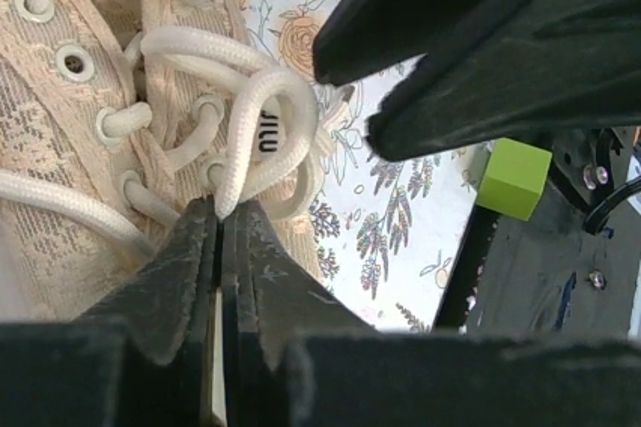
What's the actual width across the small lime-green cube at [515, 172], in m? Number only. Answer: 0.026
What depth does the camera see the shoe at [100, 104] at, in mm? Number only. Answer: 141
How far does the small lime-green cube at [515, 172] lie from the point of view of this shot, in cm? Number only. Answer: 29.6
